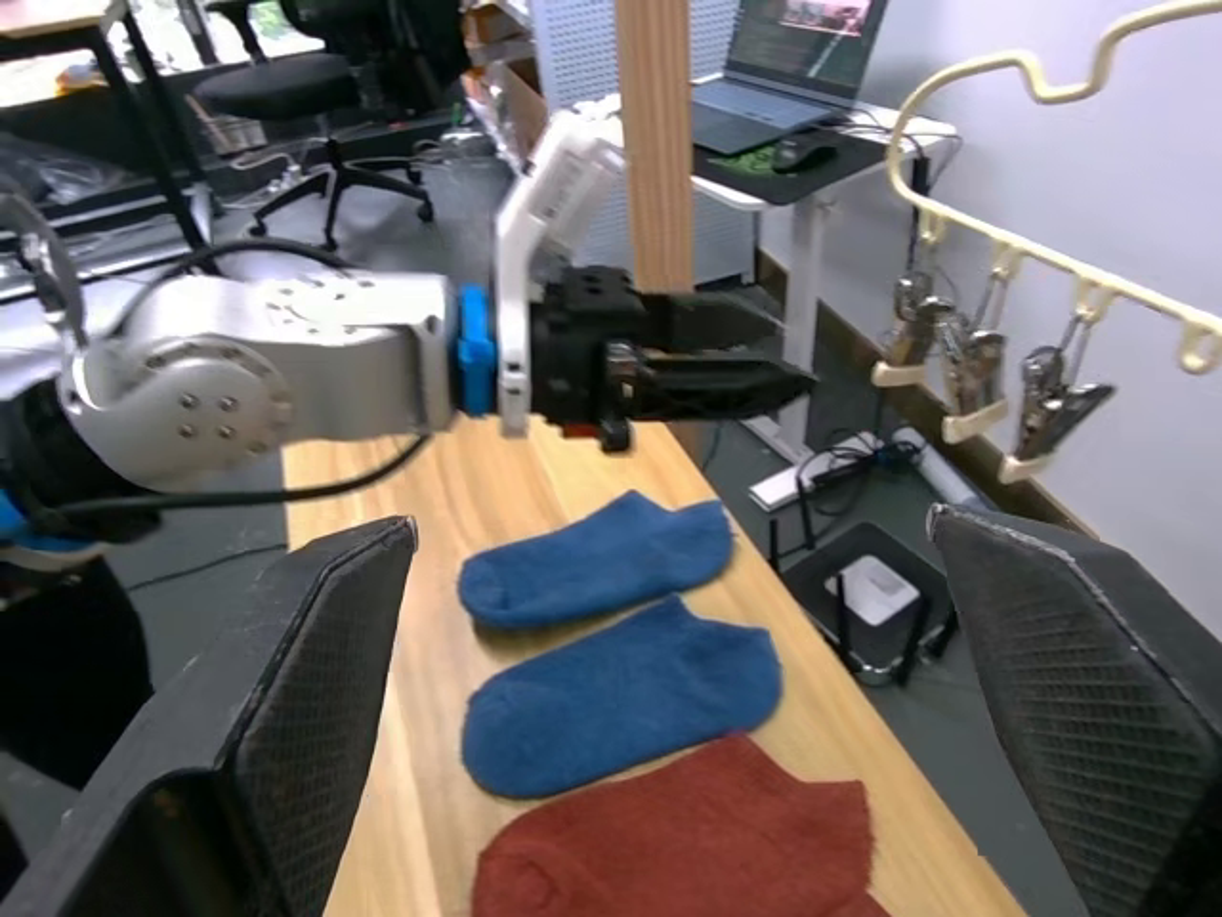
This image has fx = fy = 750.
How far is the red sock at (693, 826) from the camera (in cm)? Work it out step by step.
Actual size ≈ 17.0 cm
Edge pixels: (508, 826), (869, 826)
Size in the image = 869 − 508 = 361 px
Distance = focal length × actual size ÷ size in the image = 750 × 17.0 ÷ 361 = 35.3 cm
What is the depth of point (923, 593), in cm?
105.7
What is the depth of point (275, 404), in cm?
25.1
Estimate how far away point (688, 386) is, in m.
0.286
